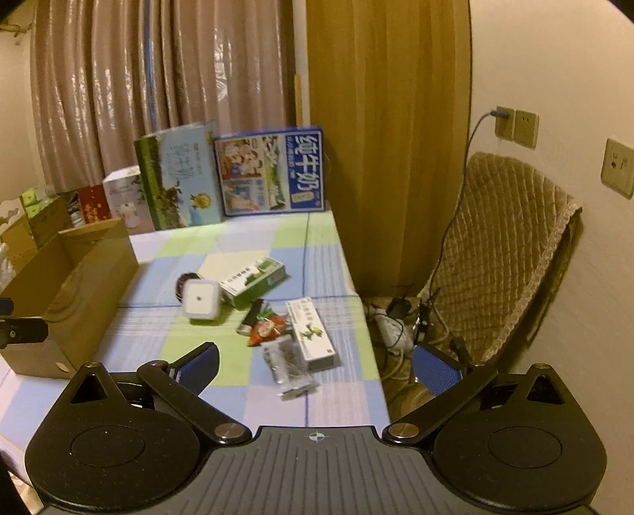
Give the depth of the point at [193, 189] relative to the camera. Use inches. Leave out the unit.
27.7

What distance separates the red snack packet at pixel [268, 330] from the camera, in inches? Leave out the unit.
16.0

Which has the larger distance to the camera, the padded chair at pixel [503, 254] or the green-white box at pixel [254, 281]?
padded chair

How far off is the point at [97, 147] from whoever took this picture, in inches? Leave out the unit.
52.3

